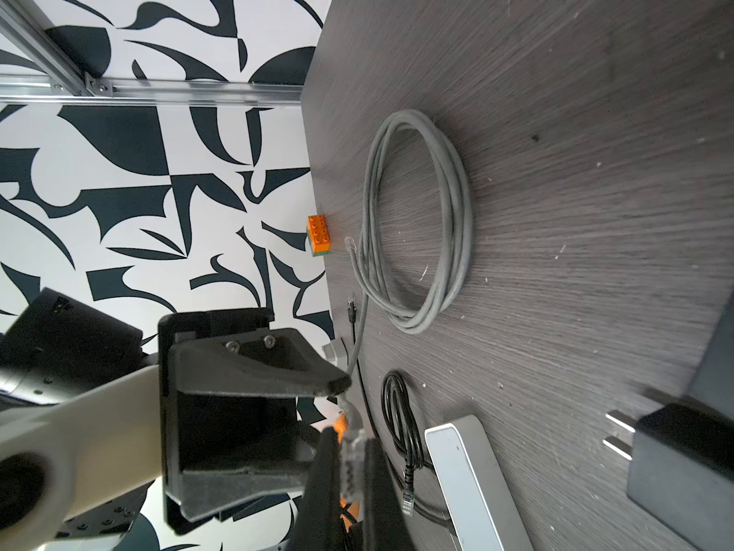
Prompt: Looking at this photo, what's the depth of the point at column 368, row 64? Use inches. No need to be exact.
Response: It's about 13 inches away.

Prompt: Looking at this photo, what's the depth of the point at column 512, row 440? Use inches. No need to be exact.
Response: It's about 9 inches away.

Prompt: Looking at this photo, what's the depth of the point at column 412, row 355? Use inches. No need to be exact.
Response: It's about 14 inches away.

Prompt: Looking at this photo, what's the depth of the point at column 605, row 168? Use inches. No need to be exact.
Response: It's about 5 inches away.

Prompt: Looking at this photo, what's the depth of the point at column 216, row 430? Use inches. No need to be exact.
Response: It's about 6 inches away.

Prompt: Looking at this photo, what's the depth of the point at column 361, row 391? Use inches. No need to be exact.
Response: It's about 22 inches away.

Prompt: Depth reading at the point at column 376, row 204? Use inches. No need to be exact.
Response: The point at column 376, row 204 sits about 14 inches away.

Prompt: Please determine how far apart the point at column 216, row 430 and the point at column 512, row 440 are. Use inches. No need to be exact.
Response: approx 8 inches

